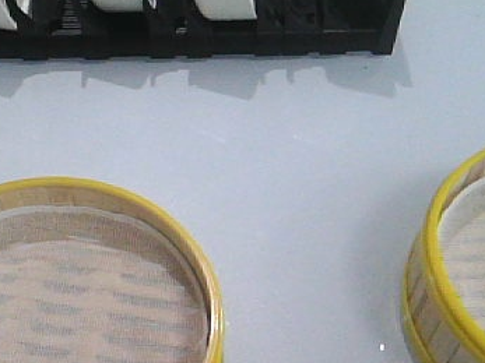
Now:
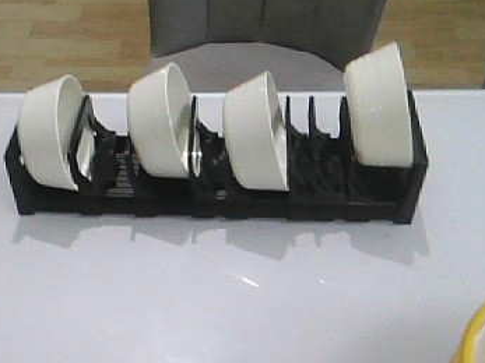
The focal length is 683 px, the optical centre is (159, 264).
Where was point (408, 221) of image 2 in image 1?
[388, 51]
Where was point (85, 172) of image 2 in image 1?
[26, 10]
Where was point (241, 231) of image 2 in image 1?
[204, 70]
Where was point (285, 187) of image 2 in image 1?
[253, 15]
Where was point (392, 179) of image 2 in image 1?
[369, 5]
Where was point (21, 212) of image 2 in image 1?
out of view
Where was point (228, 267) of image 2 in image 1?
[192, 110]
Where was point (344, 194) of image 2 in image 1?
[318, 24]
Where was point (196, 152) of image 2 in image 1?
out of view
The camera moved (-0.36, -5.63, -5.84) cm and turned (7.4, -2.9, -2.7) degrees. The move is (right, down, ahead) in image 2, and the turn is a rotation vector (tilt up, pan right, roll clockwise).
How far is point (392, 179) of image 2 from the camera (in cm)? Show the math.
Match in image 1: (369, 5)
Lens distortion: small
Corrected for the turn = (369, 5) rotated by (-7.4, 2.9, 2.7) degrees = (408, 109)
Parallax in y = 109 - 179 = -70 px
Pixels from centre = 109 - 264 = -155 px
Depth = (focal length · move down - pixels from centre · move ahead) / parallax = (683 · (-5.63) - (-155) · (-5.84)) / (-70) = (-3845.29 - 905.2) / (-70) = -4750.49 / (-70) = 67.9 cm
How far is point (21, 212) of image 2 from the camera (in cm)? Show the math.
Match in image 1: out of view, so can't triangulate
Depth by eye ≈ 72.0 cm
